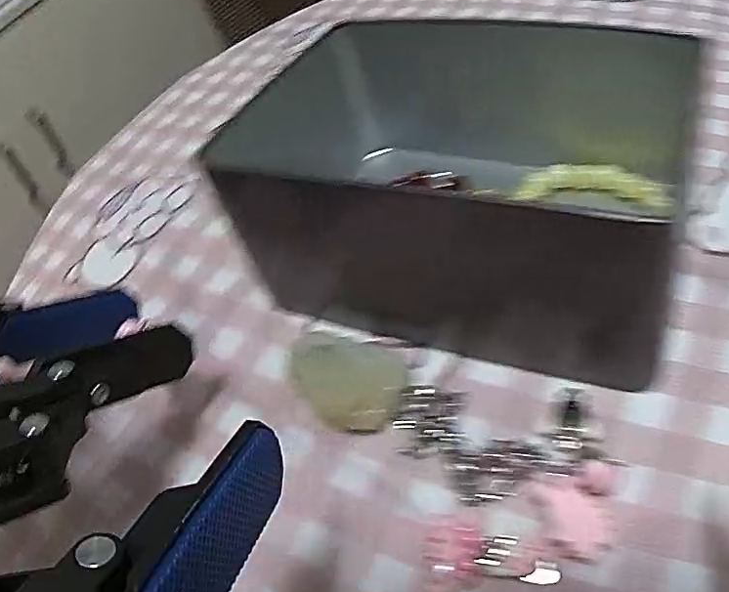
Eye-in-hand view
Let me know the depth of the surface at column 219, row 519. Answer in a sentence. The distance between the camera and the surface at column 219, row 519 comes out to 3.7 inches.
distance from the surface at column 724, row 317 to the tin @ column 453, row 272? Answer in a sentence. As the crow flies, the surface at column 724, row 317 to the tin @ column 453, row 272 is 3.6 inches.
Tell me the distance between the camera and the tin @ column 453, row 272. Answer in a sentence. The camera is separated from the tin @ column 453, row 272 by 6.2 inches.
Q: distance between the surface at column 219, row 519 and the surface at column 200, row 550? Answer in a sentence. The segment joining the surface at column 219, row 519 and the surface at column 200, row 550 has a length of 0.3 inches.
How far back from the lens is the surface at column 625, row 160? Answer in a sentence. Looking through the camera, the surface at column 625, row 160 is about 8.2 inches away.
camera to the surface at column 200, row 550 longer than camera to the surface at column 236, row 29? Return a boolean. False
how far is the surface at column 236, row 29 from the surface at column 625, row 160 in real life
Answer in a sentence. The actual distance between the surface at column 625, row 160 and the surface at column 236, row 29 is close to 38.6 inches.
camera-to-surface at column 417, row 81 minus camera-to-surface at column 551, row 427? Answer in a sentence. The surface at column 417, row 81 is more remote from the camera than the surface at column 551, row 427 by 2.7 inches.
